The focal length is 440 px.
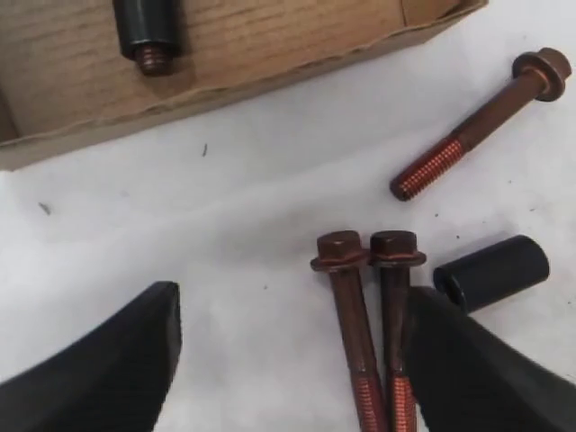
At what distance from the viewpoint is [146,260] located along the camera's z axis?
0.144 m

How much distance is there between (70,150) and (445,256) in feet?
0.430

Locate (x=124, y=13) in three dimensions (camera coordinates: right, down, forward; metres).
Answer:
(-0.047, -0.053, 0.129)

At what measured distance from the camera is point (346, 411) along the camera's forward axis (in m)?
0.155

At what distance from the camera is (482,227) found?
16.4 cm

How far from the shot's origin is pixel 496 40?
0.166 m

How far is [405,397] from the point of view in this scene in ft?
0.489

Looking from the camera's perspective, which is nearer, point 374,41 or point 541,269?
point 374,41

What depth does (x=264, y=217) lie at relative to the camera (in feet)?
0.495

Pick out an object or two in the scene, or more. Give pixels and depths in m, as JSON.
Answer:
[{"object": "box", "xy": [270, 53], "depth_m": 0.149}, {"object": "sleeve", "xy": [490, 269], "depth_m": 0.147}, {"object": "lone bolt", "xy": [482, 125], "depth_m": 0.154}]

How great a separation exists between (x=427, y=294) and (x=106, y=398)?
0.074m

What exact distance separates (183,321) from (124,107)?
0.072 metres

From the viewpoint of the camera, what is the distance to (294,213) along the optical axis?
0.501 ft

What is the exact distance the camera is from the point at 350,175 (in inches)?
6.14

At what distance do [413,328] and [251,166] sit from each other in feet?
0.237

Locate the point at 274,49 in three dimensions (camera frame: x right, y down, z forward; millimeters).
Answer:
(-5, -49, 150)

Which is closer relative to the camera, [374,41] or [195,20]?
[374,41]

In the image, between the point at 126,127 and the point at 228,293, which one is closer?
the point at 126,127
